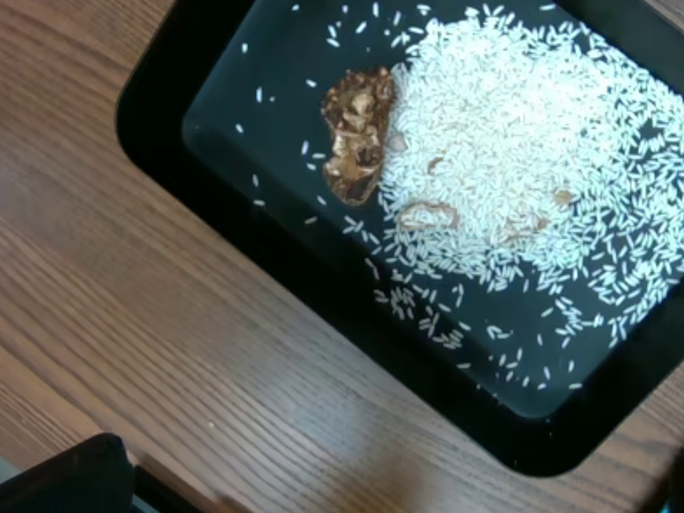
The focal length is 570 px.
Physically, the brown food scrap at (360, 98) is about 0.06 metres in length.
The Euclidean distance from the brown food scrap at (360, 98) to the black tray at (538, 428) measures 0.18 metres.
